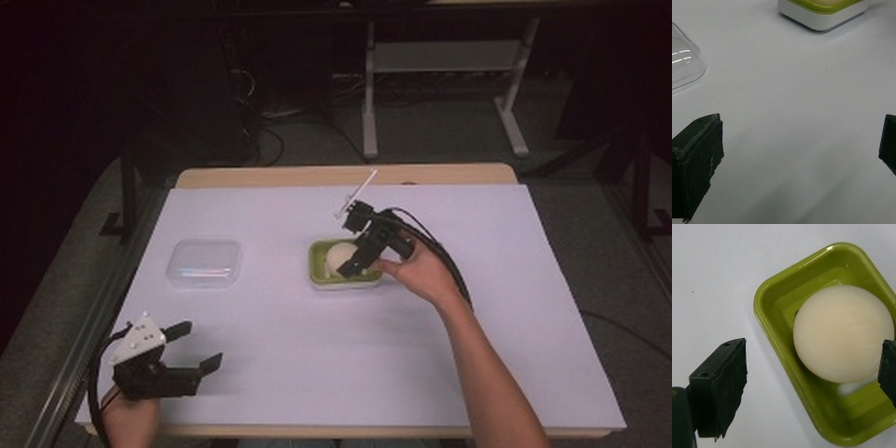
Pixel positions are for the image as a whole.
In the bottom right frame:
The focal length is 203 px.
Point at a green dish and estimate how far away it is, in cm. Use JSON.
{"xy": [782, 298], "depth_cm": 16.5}
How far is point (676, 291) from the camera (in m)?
0.194
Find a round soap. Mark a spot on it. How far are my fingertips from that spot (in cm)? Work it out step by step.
Where the fingertips would meet: at (808, 351), depth ≈ 11.2 cm
Round soap: at (843, 333), depth ≈ 12.8 cm
Ahead = object depth − fingertip depth = 12.8 − 11.2 = 1.6 cm
Right of the fingertips ≈ 2.3 cm
Down from the fingertips ≈ -1.0 cm
Straight-line distance = √(ahead² + right² + down²) = √(1.6² + 2.3² + (-1.0)²) = 3.0 cm
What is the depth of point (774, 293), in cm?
15.7
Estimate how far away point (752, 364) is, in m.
0.173
